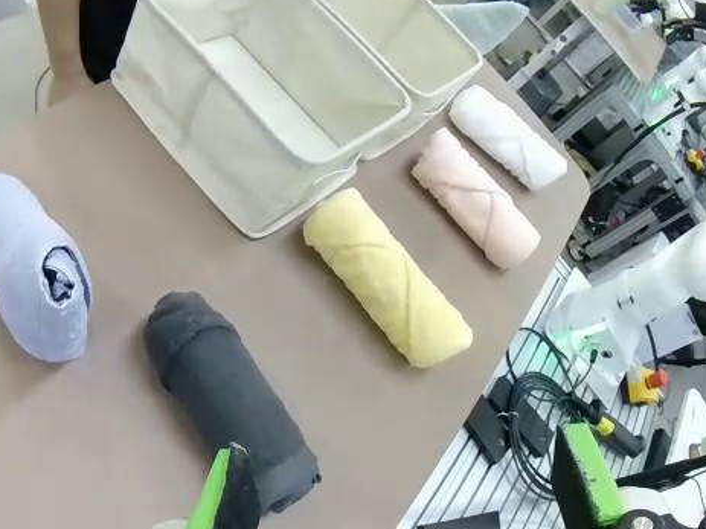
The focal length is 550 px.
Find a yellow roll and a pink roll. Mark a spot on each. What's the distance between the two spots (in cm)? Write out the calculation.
Yellow roll: at (420, 322), depth ≈ 59.0 cm
Pink roll: at (447, 171), depth ≈ 74.3 cm
Difference across the image ≈ 20.7 cm
Depth difference = 74.3 - 59.0 = 15.3 cm
Total distance = √(difference across the image² + depth difference²) = √(20.7² + 15.3²) = 25.7 cm
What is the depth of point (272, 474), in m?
0.430
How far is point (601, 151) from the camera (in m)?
2.686
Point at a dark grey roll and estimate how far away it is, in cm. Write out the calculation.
Location: (203, 362)
Edges: (161, 300), (295, 500)
Span in pixels = √((295 - 161)² + (500 - 300)²) = 241 px
Actual span ≈ 20.5 cm
Distance from the camera = focal length · actual span / span in pixels = 550 · 20.5 / 241 = 46.8 cm
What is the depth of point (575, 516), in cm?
10.8
